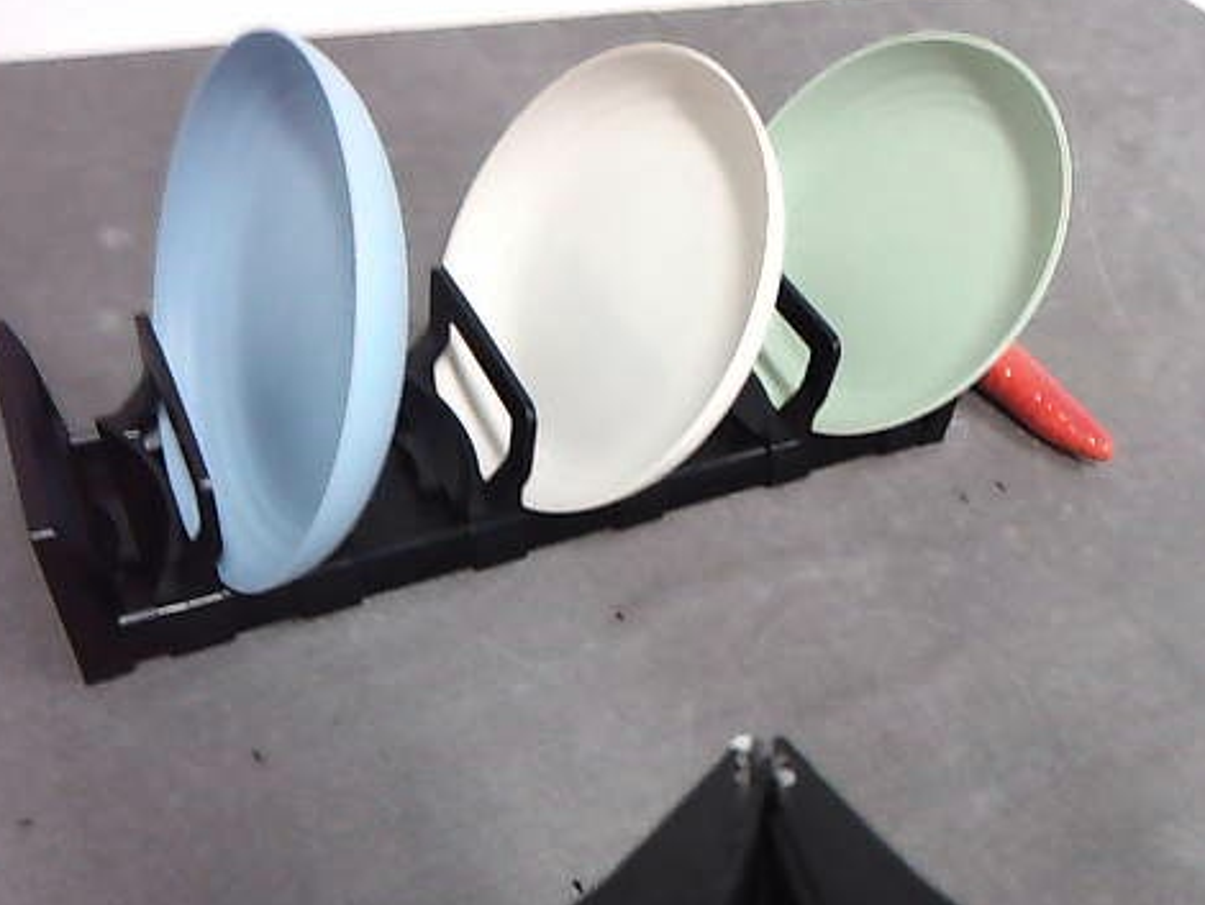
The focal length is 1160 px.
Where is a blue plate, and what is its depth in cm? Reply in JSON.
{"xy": [278, 311], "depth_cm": 45.9}
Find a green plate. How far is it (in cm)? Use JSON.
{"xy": [916, 229], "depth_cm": 56.8}
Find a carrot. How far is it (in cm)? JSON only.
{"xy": [1052, 406], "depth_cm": 60.3}
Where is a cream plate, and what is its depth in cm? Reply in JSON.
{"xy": [611, 270], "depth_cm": 52.6}
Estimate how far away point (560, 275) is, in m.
0.539
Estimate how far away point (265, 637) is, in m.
0.451
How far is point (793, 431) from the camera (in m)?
0.552
